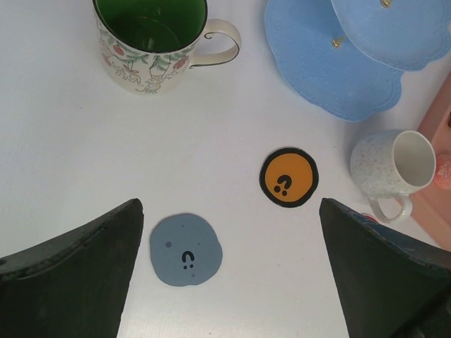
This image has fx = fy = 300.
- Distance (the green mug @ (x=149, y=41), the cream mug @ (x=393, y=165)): 0.340 m
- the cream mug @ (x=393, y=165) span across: 0.107 m
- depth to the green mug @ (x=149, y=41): 0.374 m
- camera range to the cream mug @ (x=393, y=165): 0.376 m
